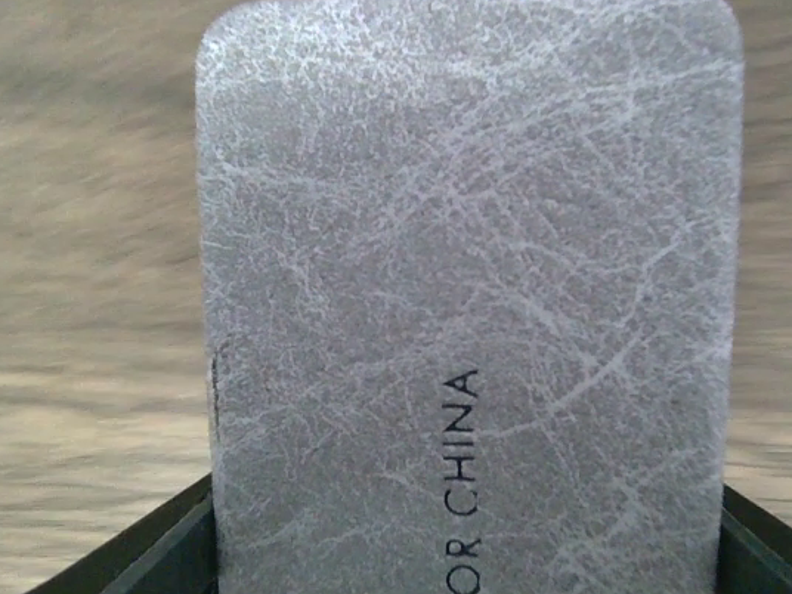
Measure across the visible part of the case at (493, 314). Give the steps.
True size: about 6.4 cm
Endpoints: (206, 314), (733, 314)
Size in the image = 733 - 206 = 527 px
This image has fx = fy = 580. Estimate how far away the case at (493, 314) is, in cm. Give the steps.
Distance = focal length * true size / size in the image = 580 * 6.4 / 527 = 7.0 cm
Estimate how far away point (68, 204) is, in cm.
12.6
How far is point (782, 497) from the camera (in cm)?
13.0
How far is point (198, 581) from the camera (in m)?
0.079
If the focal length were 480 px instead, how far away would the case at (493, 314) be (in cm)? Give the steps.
Distance = focal length * true size / size in the image = 480 * 6.4 / 527 = 5.8 cm
